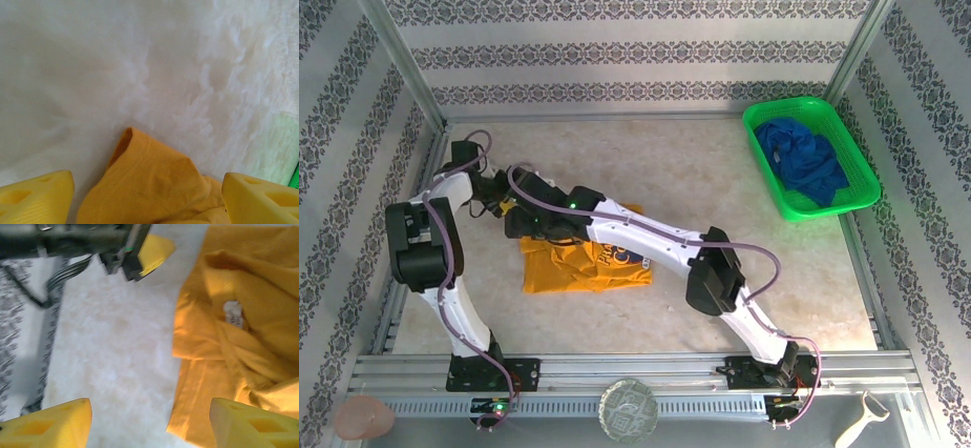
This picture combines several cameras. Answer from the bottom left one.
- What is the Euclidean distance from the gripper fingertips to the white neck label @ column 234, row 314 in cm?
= 15.4
